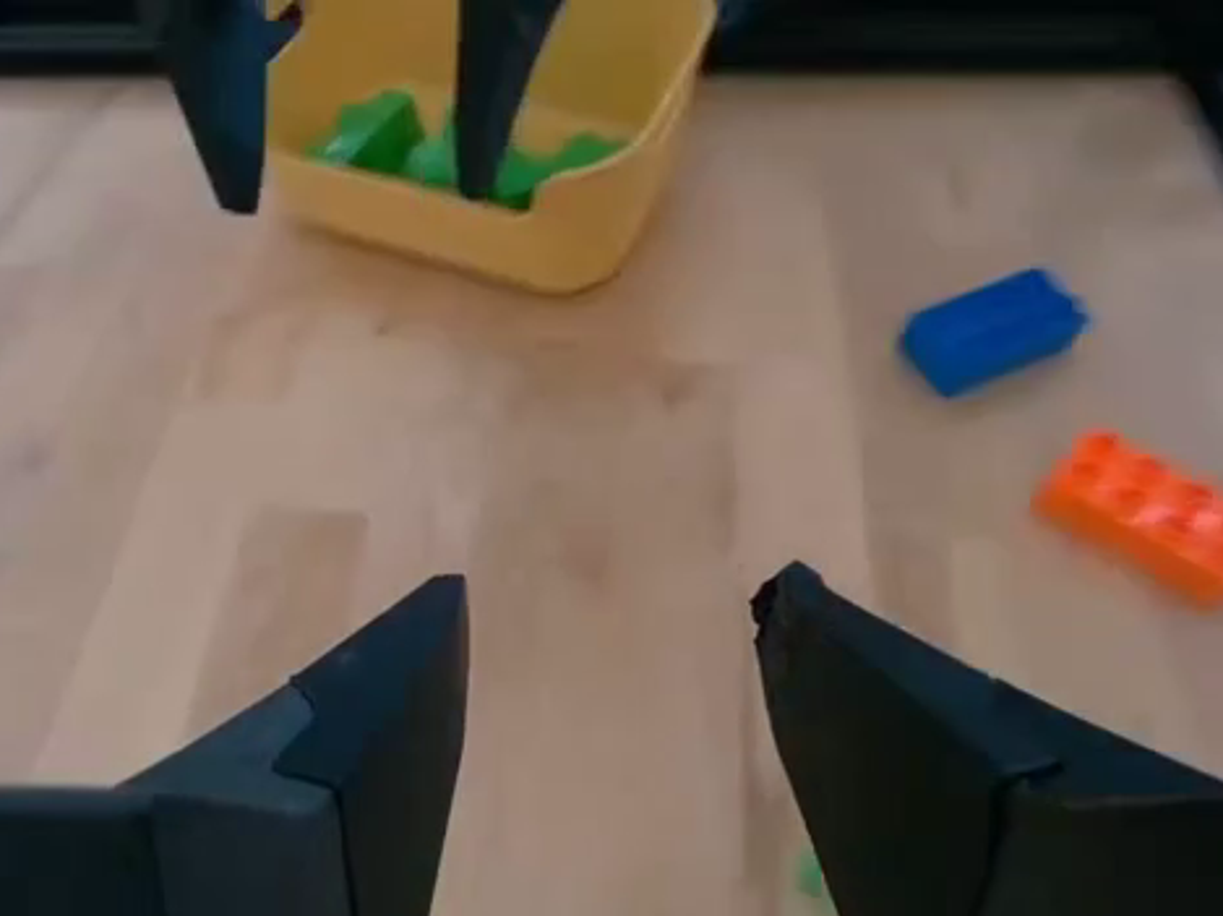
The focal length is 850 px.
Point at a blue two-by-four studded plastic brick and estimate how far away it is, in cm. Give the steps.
Location: (1013, 324)
Opposite edges: (913, 364), (1072, 298)
Span in pixels = √((1072 − 913)² + (364 − 298)²) = 172 px
Real span ≈ 6.7 cm
Depth = focal length × real span ÷ span in pixels = 850 × 6.7 ÷ 172 = 33.1 cm
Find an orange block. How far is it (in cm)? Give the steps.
Location: (1117, 497)
Opposite edges: (1129, 558), (1178, 471)
Span in pixels = √((1178 − 1129)² + (558 − 471)²) = 100 px
Real span ≈ 3.4 cm
Depth = focal length × real span ÷ span in pixels = 850 × 3.4 ÷ 100 = 28.9 cm
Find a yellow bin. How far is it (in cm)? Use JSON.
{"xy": [614, 79], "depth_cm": 41.4}
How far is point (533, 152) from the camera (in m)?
0.43
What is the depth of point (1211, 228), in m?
0.38
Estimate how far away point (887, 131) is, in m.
0.43
